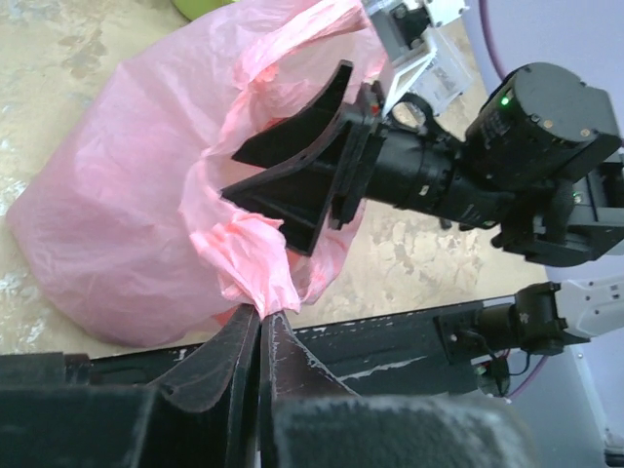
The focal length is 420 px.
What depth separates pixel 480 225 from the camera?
1.023 ft

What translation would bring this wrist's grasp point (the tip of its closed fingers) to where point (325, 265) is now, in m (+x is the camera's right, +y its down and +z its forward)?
(0.027, -0.002, 0.162)

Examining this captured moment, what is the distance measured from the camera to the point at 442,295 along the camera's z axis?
2.132ft

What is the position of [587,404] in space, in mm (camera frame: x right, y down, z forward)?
(492, 304, 772)

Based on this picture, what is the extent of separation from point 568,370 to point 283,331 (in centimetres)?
84.0

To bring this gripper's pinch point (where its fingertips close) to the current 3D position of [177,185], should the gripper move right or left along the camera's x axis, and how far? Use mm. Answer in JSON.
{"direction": "left", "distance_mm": 93}

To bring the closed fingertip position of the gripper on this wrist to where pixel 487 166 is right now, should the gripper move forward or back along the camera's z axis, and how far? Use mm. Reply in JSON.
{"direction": "forward", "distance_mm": 123}

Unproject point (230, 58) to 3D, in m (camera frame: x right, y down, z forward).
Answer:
(-0.069, -0.148, 0.350)

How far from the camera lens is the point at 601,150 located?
24.7cm

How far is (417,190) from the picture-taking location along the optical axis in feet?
0.961

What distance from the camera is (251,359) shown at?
103mm

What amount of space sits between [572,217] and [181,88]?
1.033 ft

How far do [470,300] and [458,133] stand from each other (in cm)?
33.4

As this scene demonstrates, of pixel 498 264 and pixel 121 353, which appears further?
pixel 498 264

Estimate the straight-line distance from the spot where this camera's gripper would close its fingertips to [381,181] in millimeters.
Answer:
169

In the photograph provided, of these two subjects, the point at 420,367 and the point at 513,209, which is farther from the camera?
the point at 420,367

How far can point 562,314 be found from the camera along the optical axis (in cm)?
53.0

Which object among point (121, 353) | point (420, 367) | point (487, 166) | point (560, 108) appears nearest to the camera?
point (560, 108)

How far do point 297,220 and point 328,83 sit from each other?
0.318 feet

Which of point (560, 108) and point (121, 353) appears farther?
point (121, 353)

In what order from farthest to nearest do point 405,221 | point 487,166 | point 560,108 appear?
1. point 405,221
2. point 487,166
3. point 560,108

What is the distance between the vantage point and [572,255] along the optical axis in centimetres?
30.3

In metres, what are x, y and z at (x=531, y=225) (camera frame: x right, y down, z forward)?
(0.151, -0.006, 0.298)

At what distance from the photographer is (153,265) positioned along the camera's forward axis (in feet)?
1.069

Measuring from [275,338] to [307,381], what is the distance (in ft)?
0.087

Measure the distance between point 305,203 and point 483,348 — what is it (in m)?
0.477

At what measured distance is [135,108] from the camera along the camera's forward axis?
13.68 inches
